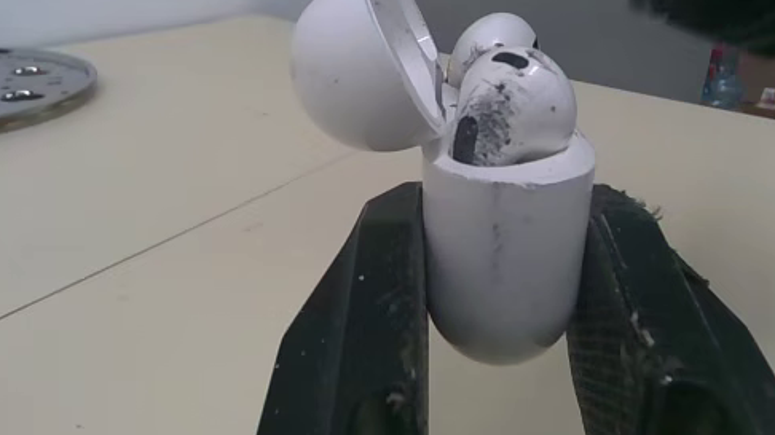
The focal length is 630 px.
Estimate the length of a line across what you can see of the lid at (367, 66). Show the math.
Actual size ≈ 1.8 cm
Edge pixels: (302, 99), (429, 36)
Size in pixels = √((429 − 302)² + (99 − 36)²) = 142 px
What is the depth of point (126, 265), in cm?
27.7
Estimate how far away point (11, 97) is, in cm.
45.5
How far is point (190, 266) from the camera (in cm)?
27.9
